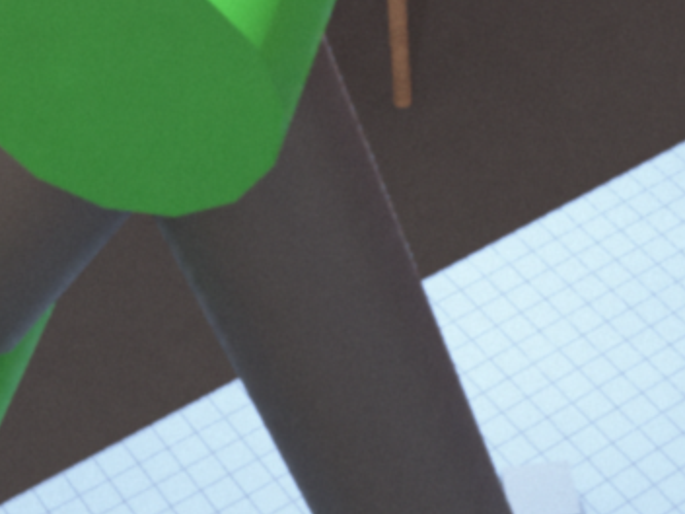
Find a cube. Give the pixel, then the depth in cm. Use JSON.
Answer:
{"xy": [545, 507], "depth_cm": 115.9}

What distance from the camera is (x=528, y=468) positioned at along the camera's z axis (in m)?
1.183

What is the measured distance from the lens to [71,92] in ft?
1.823

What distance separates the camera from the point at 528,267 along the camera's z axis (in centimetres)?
137.8

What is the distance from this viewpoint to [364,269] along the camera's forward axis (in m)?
0.641

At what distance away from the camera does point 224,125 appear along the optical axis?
1.806 feet

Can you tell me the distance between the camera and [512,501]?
45.84 inches

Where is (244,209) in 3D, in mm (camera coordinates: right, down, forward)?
(-33, -16, 604)

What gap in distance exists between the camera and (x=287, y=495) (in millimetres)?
1241

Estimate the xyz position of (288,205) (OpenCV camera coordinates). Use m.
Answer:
(-0.018, -0.018, 0.608)

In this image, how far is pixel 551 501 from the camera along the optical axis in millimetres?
1162
